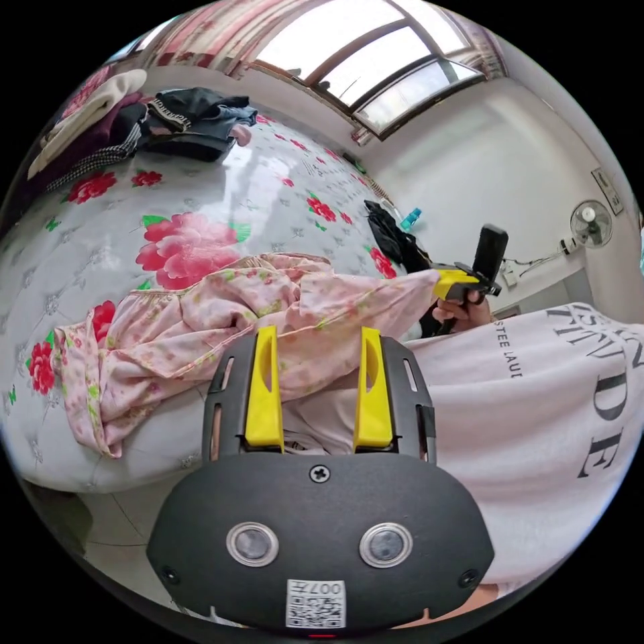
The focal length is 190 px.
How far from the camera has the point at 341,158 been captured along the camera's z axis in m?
1.434

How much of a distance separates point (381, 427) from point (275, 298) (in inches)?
10.24

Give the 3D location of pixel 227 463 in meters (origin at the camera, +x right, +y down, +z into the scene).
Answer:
(-0.030, 0.043, 0.045)

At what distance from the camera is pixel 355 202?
96.0cm

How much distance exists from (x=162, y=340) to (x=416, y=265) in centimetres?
114.3

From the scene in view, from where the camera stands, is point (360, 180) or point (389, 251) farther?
point (360, 180)

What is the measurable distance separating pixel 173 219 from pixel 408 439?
18.33 inches

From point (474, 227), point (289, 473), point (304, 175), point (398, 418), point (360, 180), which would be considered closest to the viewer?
point (289, 473)

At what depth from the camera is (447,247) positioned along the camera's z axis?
1373 mm

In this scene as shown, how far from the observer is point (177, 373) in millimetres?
181

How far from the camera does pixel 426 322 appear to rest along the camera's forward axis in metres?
0.875

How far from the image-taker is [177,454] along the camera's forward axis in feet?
0.541

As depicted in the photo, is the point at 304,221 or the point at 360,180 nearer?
the point at 304,221

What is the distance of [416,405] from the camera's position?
7.3 centimetres

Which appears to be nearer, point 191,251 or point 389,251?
point 191,251

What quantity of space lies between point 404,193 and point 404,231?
455mm

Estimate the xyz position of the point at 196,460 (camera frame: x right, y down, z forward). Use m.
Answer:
(-0.176, 0.185, 0.182)

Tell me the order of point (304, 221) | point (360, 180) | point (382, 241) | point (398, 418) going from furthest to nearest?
point (360, 180), point (382, 241), point (304, 221), point (398, 418)

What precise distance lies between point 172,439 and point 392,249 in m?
1.046

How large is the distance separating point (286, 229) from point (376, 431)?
0.517m

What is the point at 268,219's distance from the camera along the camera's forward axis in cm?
43.6

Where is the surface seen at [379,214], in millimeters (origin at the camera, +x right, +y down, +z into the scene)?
(318, -649, 962)

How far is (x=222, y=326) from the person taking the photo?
24.4cm
